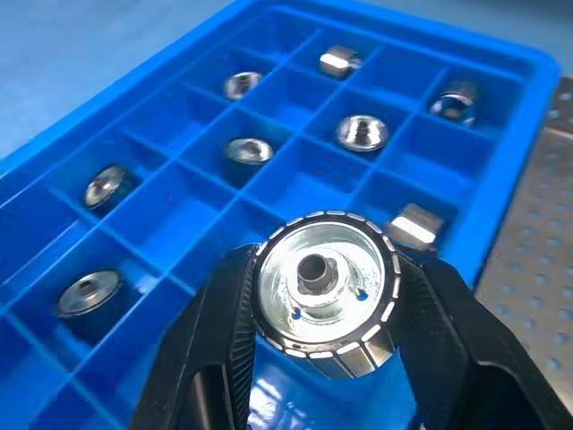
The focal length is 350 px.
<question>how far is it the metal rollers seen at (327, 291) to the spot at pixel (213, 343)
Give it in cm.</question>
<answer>3.0 centimeters</answer>
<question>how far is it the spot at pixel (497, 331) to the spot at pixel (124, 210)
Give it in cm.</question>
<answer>17.8 centimeters</answer>
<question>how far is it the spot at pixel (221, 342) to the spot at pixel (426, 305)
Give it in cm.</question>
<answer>4.1 centimeters</answer>
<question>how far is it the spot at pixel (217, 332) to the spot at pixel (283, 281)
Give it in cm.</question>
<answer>2.8 centimeters</answer>
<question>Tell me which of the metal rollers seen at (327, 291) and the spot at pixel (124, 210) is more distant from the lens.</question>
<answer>the spot at pixel (124, 210)</answer>
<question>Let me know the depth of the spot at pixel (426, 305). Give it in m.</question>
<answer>0.072 meters</answer>
